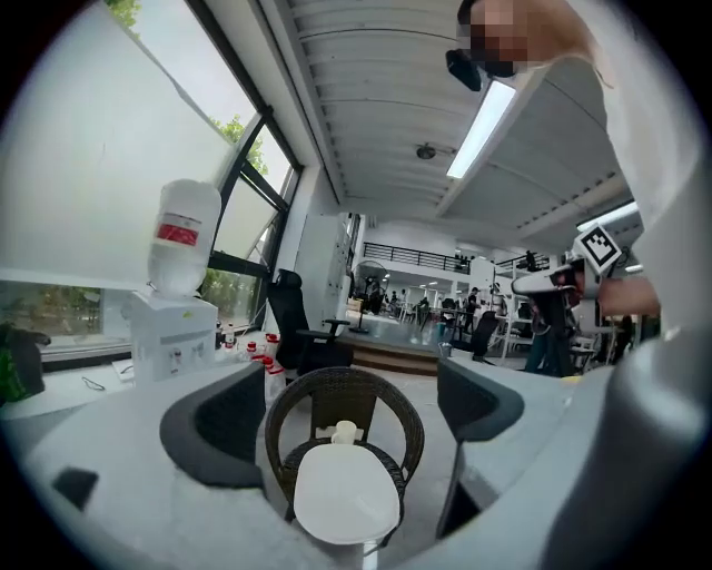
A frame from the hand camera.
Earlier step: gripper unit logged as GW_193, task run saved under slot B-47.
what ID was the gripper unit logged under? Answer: GW_193
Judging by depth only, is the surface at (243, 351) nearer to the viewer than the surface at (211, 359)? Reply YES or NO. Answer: NO.
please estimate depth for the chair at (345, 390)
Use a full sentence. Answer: The estimated depth of the chair at (345, 390) from the camera is 65.5 cm.
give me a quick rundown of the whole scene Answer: It's a bright, industrial-style open workspace seen through a fisheye lens, with windows on the left and a mezzanine railing in the back. A water dispenser stands by the windows, and there are several chairs, including a dark wicker one in the middle. A person in a white top is on the right, near a device with a black and white square marker on it.
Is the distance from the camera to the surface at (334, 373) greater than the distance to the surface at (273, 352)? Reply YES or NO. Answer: NO.
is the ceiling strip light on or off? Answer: It's on
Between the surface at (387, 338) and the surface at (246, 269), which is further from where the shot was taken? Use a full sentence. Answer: Of the surface at (246, 269) and the surface at (387, 338), the one with the larger depth is the surface at (387, 338).
